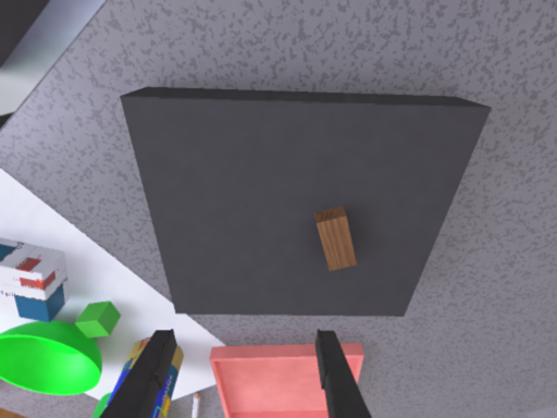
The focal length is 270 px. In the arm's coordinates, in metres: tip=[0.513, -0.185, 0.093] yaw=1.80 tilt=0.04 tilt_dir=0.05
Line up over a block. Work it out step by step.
Block: at (335, 237)
Spot straight below the gripper: (257, 217)
Error right in the picture ≈ 0.058 m
Error up in the picture ≈ -0.008 m
Picture right, in the arm's axes = (cos(yaw), sin(yaw)) = (cos(1.80), sin(1.80)) = (-0.227, 0.974)
Picture up, in the arm's axes = (-sin(yaw), cos(yaw)) = (-0.974, -0.227)
Move = error right · picture right + error up · picture up = 0.058 · (-0.227, 0.974) + (-0.008) · (-0.974, -0.227) = (-0.005, 0.058) m
Goal = tip + move = (0.513, -0.185) + (-0.005, 0.058) = (0.508, -0.127) m
Length of the move = √((-0.005)² + 0.058²) = 0.058 m
Lined up before moving (within 0.02 m)? 0.058 ≥ 0.02, so no
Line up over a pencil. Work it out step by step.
Pencil: at (196, 405)
Spot straight below the gripper: (257, 217)
Error right in the picture ≈ -0.105 m
Error up in the picture ≈ -0.378 m
Picture right, in the arm's axes = (cos(yaw), sin(yaw)) = (cos(1.80), sin(1.80)) = (-0.227, 0.974)
Picture up, in the arm's axes = (-sin(yaw), cos(yaw)) = (-0.974, -0.227)
Move = error right · picture right + error up · picture up = -0.105 · (-0.227, 0.974) + (-0.378) · (-0.974, -0.227) = (0.392, -0.016) m
Goal = tip + move = (0.513, -0.185) + (0.392, -0.016) = (0.905, -0.201) m
Length of the move = √(0.392² + (-0.016)²) = 0.392 m
Lined up before moving (within 0.02 m)? 0.392 ≥ 0.02, so no
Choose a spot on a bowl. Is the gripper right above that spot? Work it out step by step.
Bowl: at (50, 358)
Spot straight below the gripper: (257, 217)
Error right in the picture ≈ -0.276 m
Error up in the picture ≈ -0.245 m
Picture right, in the arm's axes = (cos(yaw), sin(yaw)) = (cos(1.80), sin(1.80)) = (-0.227, 0.974)
Picture up, in the arm's axes = (-sin(yaw), cos(yaw)) = (-0.974, -0.227)
Move = error right · picture right + error up · picture up = -0.276 · (-0.227, 0.974) + (-0.245) · (-0.974, -0.227) = (0.301, -0.213) m
Goal = tip + move = (0.513, -0.185) + (0.301, -0.213) = (0.814, -0.398) m
Length of the move = √(0.301² + (-0.213)²) = 0.369 m
Lined up (within 0.02 m)? 0.369 ≥ 0.02, so no
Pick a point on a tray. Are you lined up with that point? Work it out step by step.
Tray: at (274, 380)
Spot straight below the gripper: (257, 217)
Error right in the picture ≈ 0.018 m
Error up in the picture ≈ -0.313 m
Picture right, in the arm's axes = (cos(yaw), sin(yaw)) = (cos(1.80), sin(1.80)) = (-0.227, 0.974)
Picture up, in the arm's axes = (-sin(yaw), cos(yaw)) = (-0.974, -0.227)
Move = error right · picture right + error up · picture up = 0.018 · (-0.227, 0.974) + (-0.313) · (-0.974, -0.227) = (0.301, 0.089) m
Goal = tip + move = (0.513, -0.185) + (0.301, 0.089) = (0.814, -0.096) m
Length of the move = √(0.301² + 0.089²) = 0.314 m
Lined up (within 0.02 m)? 0.314 ≥ 0.02, so no
